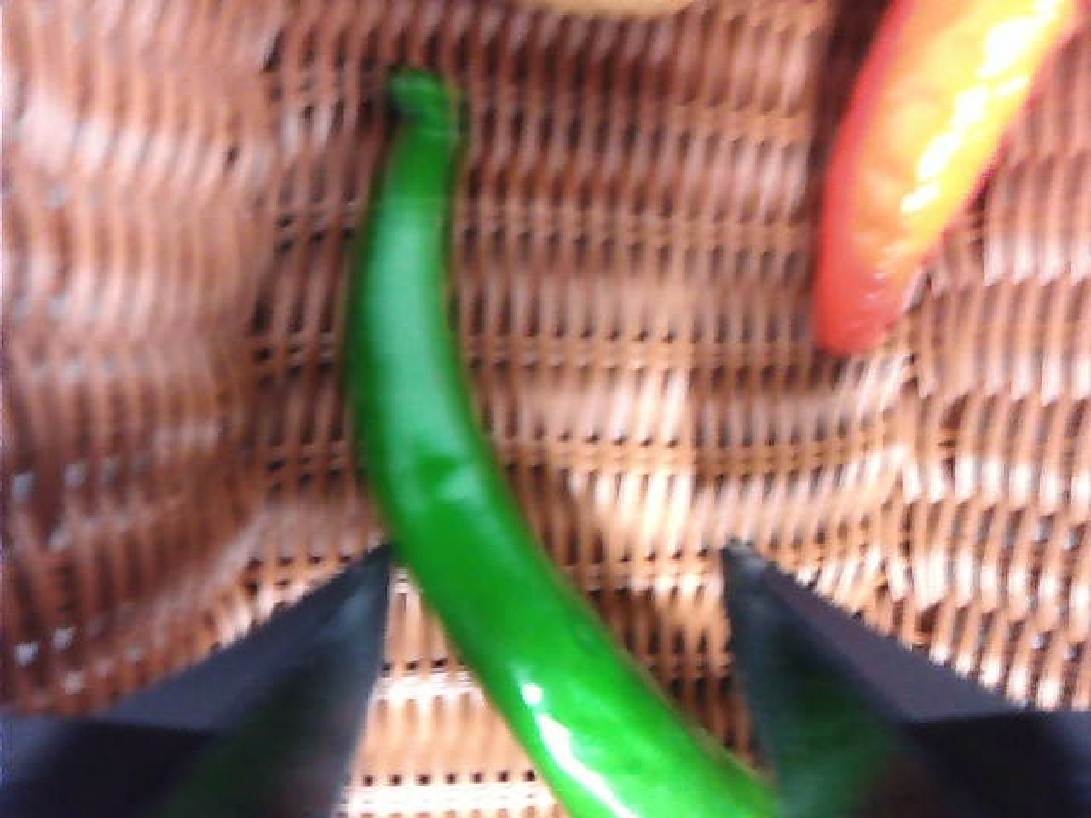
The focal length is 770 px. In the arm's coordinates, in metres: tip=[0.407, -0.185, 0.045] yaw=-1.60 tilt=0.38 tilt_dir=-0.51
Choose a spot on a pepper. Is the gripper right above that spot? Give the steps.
Pepper: at (447, 513)
Going straight down, the gripper lands at: (557, 566)
Gap right in the picture: about -0.018 m
Gap up in the picture: about 0.010 m
Picture right, in the arm's axes = (cos(yaw), sin(yaw)) = (cos(-1.60), sin(-1.60)) = (-0.029, -1.000)
Picture up, in the arm's axes = (-sin(yaw), cos(yaw)) = (1.000, -0.029)
Move = gap right * picture right + gap up * picture up = -0.018 * (-0.029, -1.000) + 0.010 * (1.000, -0.029) = (0.011, 0.018) m
Goal = tip + move = (0.407, -0.185) + (0.011, 0.018) = (0.418, -0.167) m
Length of the move = sqrt(0.011^2 + 0.018^2) = 0.021 m
Lined up (within 0.02 m)? 0.021 >= 0.02, so no
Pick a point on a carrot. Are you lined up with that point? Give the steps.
Carrot: at (921, 154)
Going straight down, the gripper lands at: (557, 566)
Gap right in the picture: about 0.061 m
Gap up in the picture: about 0.070 m
Picture right, in the arm's axes = (cos(yaw), sin(yaw)) = (cos(-1.60), sin(-1.60)) = (-0.029, -1.000)
Picture up, in the arm's axes = (-sin(yaw), cos(yaw)) = (1.000, -0.029)
Move = gap right * picture right + gap up * picture up = 0.061 * (-0.029, -1.000) + 0.070 * (1.000, -0.029) = (0.068, -0.063) m
Goal = tip + move = (0.407, -0.185) + (0.068, -0.063) = (0.475, -0.248) m
Length of the move = sqrt(0.068^2 + (-0.063)^2) = 0.093 m
Lined up (within 0.02 m)? 0.093 >= 0.02, so no
